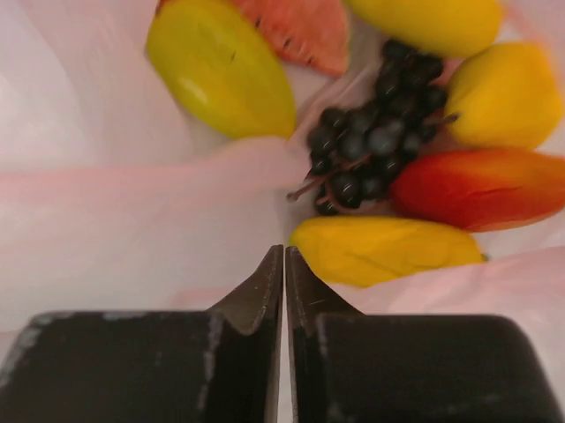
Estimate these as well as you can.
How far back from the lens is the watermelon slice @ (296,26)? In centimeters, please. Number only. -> 22.5
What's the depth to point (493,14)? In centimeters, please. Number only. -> 22.3
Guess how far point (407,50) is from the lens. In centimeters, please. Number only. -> 24.7
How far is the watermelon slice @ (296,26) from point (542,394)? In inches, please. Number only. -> 9.4
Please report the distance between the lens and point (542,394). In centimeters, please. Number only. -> 2.9
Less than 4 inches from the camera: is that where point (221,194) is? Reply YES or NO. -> NO
